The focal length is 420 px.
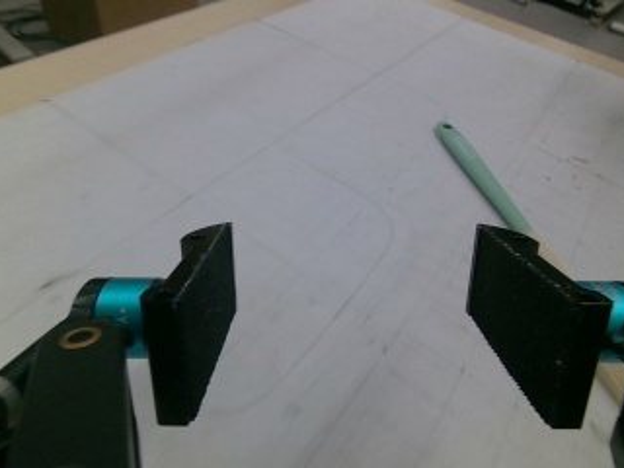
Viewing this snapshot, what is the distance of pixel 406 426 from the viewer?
160mm

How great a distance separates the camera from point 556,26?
7.695 feet

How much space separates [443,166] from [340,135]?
7.1 cm

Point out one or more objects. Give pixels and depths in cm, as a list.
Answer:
- brush handle (484, 176): 26.5 cm

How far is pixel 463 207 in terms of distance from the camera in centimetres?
25.1

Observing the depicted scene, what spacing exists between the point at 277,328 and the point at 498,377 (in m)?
0.10

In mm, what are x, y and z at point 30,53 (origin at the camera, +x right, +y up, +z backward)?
(-941, 603, -1403)

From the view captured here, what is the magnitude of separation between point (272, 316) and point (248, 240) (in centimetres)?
4.5

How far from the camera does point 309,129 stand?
0.28 m

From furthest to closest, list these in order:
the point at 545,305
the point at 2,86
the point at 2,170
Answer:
the point at 2,86 > the point at 2,170 > the point at 545,305

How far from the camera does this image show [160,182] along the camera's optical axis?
232 millimetres

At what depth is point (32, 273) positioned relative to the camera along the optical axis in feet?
0.60

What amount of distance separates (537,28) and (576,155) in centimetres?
248.0

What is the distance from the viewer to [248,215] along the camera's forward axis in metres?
0.22

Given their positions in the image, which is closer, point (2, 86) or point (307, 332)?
point (307, 332)

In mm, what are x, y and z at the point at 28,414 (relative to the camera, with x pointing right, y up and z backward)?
(-34, -22, -51)

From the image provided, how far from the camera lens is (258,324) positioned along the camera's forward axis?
0.18 meters

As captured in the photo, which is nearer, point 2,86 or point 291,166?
point 291,166
